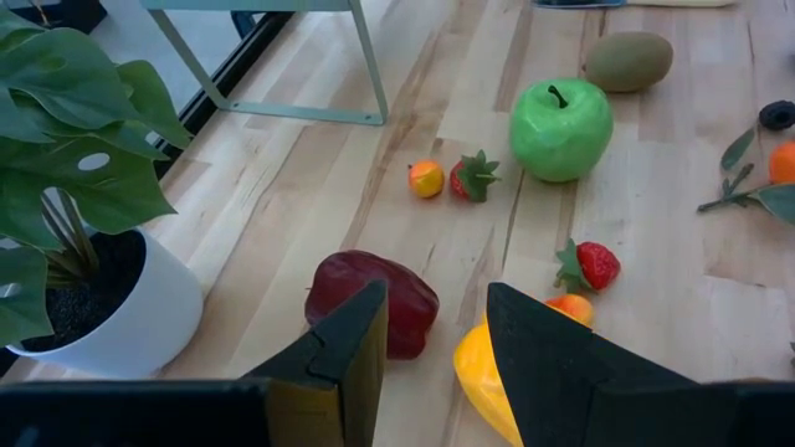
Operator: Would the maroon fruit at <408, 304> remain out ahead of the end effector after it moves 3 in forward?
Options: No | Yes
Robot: Yes
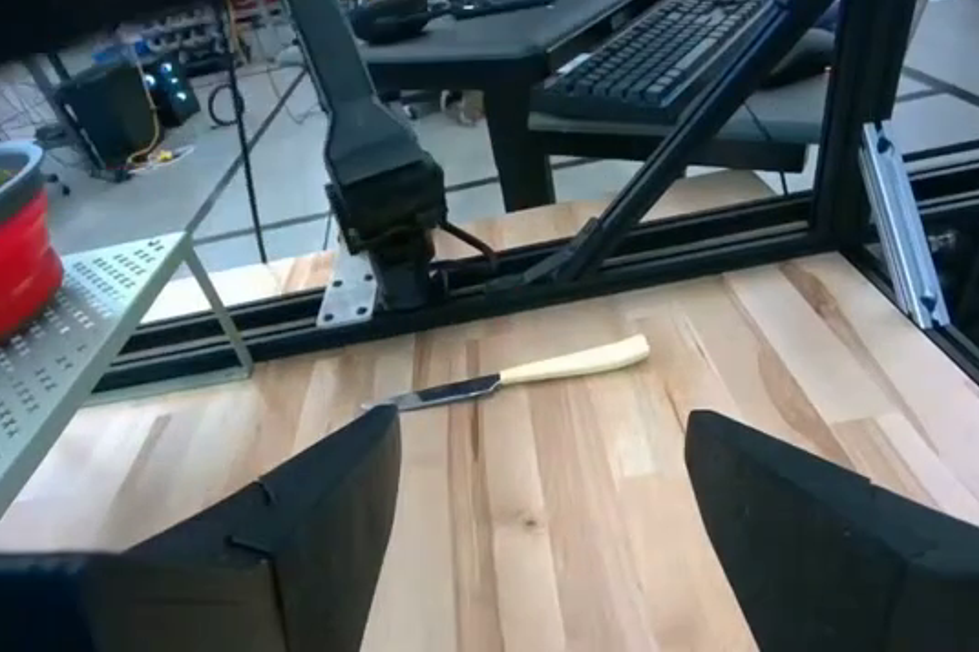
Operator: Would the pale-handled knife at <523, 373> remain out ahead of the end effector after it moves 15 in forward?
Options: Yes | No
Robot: No
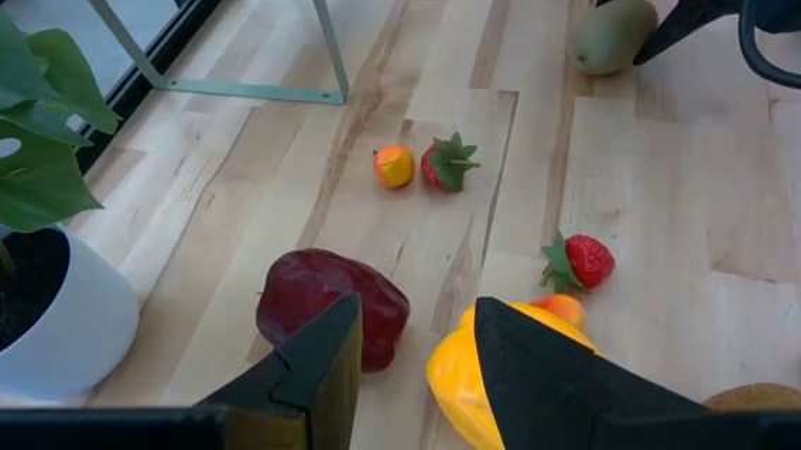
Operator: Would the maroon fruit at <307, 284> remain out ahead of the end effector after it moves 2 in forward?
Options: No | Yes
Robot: Yes
